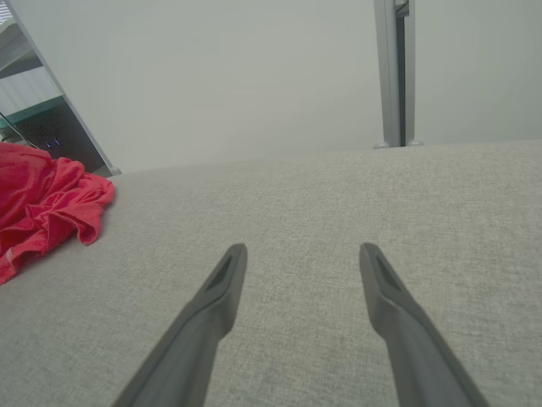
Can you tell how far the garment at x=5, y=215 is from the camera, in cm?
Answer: 33.6
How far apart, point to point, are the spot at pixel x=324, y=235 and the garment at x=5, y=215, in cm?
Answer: 36.8
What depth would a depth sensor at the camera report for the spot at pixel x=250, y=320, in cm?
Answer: 15.1
